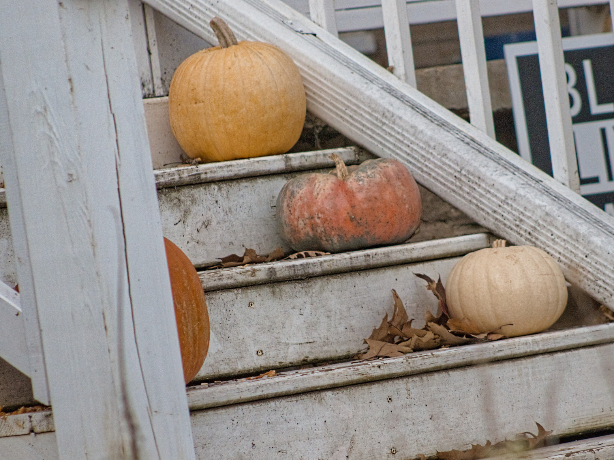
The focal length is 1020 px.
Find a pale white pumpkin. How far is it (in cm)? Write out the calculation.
Position in the image: (507, 290)
Endpoints: (445, 285), (566, 293)
Size in pixels = √((566 − 445)² + (293 − 285)²) = 121 px
True size ≈ 22.3 cm
Depth = focal length × true size ÷ size in pixels = 1020 × 22.3 ÷ 121 = 188.0 cm
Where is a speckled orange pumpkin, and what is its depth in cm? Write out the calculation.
Position in the image: (350, 206)
Endpoints: (278, 217), (419, 196)
Size in pixels = √((419 − 278)² + (217 − 196)²) = 143 px
True size ≈ 27.9 cm
Depth = focal length × true size ÷ size in pixels = 1020 × 27.9 ÷ 143 = 199.0 cm
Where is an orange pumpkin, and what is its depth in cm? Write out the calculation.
Position in the image: (189, 309)
Endpoints: (168, 238), (196, 373)
Size in pixels = √((196 − 168)² + (373 − 238)²) = 138 px
True size ≈ 22.8 cm
Depth = focal length × true size ÷ size in pixels = 1020 × 22.8 ÷ 138 = 168.5 cm
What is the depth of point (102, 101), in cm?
130.7
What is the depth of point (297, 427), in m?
1.679
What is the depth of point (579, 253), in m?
1.914
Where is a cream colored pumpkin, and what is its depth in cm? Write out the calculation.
Position in the image: (237, 100)
Endpoints: (168, 107), (305, 92)
Size in pixels = √((305 − 168)² + (107 − 92)²) = 138 px
True size ≈ 28.2 cm
Depth = focal length × true size ÷ size in pixels = 1020 × 28.2 ÷ 138 = 208.4 cm
